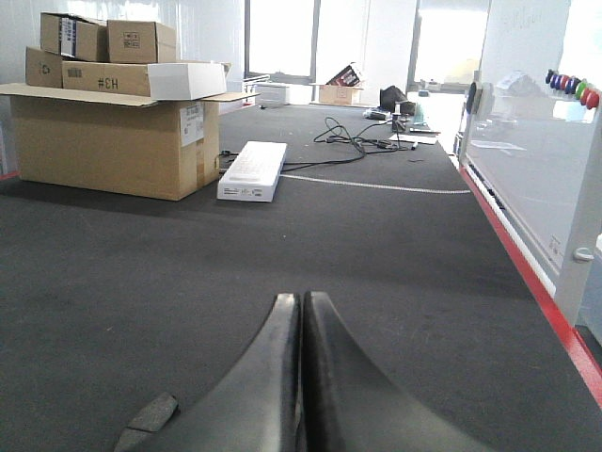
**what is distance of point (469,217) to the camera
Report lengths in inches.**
roughly 45.1 inches

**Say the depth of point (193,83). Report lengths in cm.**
roughly 100.5 centimeters

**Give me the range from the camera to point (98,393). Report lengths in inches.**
roughly 19.8 inches

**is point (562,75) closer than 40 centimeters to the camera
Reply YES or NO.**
NO

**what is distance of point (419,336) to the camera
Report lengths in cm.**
roughly 64.0 centimeters

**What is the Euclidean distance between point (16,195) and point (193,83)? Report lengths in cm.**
roughly 52.0 centimeters

